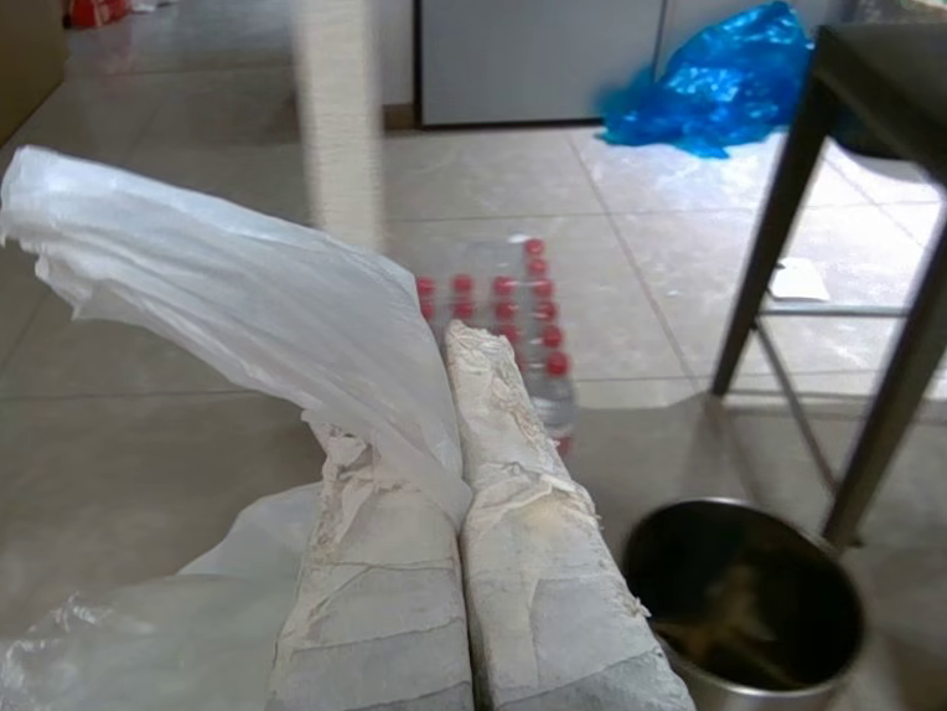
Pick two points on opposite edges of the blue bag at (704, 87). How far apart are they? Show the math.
True span ≈ 31.1 cm
Edges: (685, 41), (731, 148)
Apparent span = √((731 − 685)² + (148 − 41)²) = 116 px
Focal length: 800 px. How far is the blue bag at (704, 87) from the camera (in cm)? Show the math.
Depth = focal length × true span ÷ apparent span = 800 × 31.1 ÷ 116 = 214.5 cm
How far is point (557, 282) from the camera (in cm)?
161.4
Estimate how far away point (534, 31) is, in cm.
209.2
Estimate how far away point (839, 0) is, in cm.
209.1
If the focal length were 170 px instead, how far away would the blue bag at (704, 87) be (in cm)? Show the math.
Depth = focal length × true span ÷ apparent span = 170 × 31.1 ÷ 116 = 45.6 cm
